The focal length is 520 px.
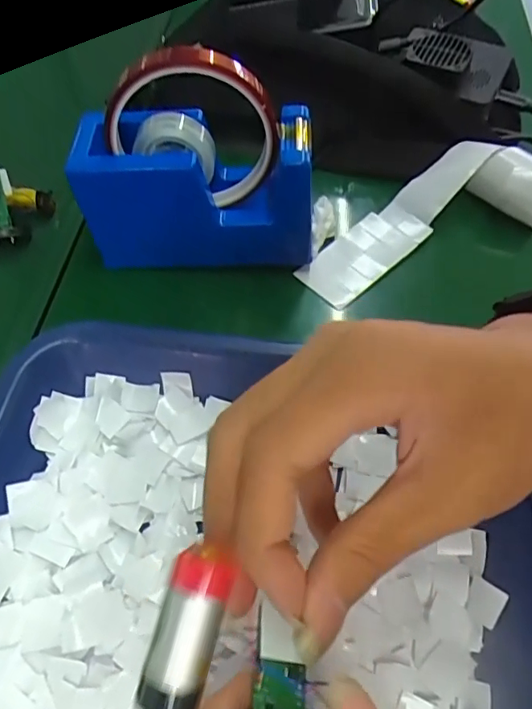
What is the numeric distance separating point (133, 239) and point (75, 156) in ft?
0.183

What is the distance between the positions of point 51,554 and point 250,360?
0.409 ft

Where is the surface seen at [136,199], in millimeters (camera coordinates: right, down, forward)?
(-71, -85, 286)

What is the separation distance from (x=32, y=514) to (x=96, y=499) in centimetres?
2.7

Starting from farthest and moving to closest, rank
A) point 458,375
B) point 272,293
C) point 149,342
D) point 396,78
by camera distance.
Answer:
1. point 396,78
2. point 272,293
3. point 149,342
4. point 458,375

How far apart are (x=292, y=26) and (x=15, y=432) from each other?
32.0cm

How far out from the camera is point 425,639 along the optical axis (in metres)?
0.212

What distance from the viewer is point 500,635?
207mm

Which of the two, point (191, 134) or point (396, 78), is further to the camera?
point (396, 78)

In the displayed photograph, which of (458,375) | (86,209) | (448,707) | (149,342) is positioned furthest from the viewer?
(86,209)

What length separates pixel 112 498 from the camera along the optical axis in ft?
0.793

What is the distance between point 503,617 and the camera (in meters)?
0.208

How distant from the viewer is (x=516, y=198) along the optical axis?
1.109 feet

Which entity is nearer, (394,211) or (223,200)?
(223,200)

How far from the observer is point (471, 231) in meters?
0.358

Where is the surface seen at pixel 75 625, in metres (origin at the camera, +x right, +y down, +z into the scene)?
(-0.076, 0.108, 0.206)

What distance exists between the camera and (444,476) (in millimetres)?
151

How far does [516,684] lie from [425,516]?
4.28 inches

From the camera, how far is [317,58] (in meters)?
0.363

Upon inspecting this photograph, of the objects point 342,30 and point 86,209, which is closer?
point 86,209

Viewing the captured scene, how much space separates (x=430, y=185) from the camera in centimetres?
34.9

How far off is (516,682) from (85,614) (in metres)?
0.171

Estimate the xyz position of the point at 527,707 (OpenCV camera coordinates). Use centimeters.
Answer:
(9.9, 13.4, 19.7)
